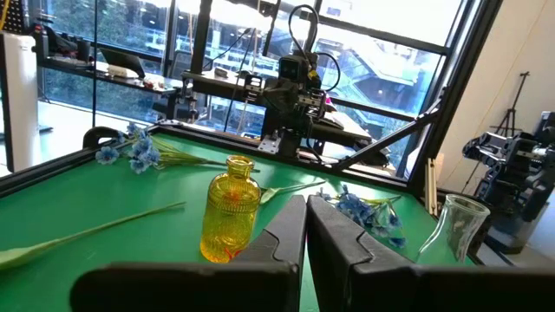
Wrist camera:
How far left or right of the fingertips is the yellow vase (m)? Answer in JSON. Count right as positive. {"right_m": -0.065}
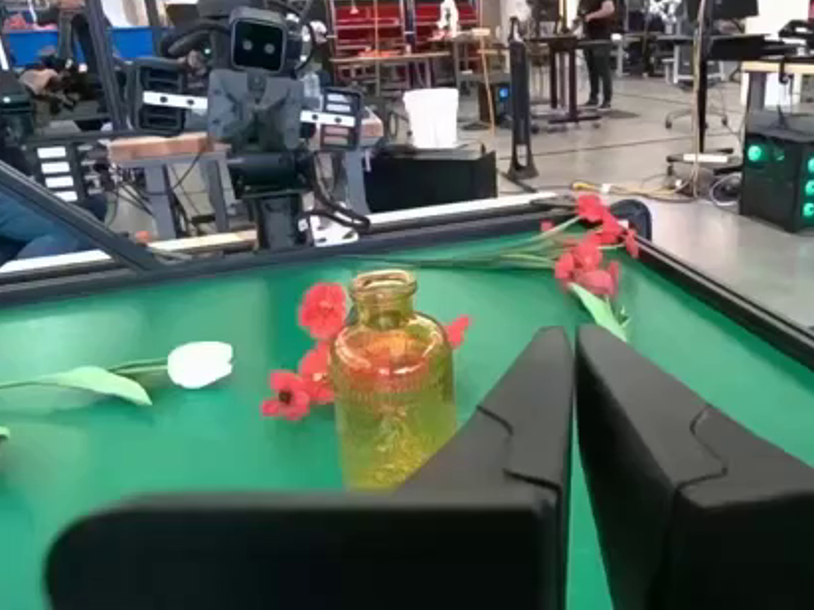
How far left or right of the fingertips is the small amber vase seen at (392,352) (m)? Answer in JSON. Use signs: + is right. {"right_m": -0.063}
